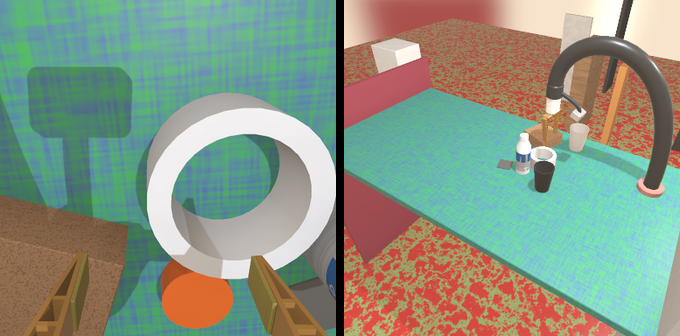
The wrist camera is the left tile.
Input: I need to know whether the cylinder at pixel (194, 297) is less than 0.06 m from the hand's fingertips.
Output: no
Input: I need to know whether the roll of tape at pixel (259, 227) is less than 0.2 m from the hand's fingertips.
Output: yes
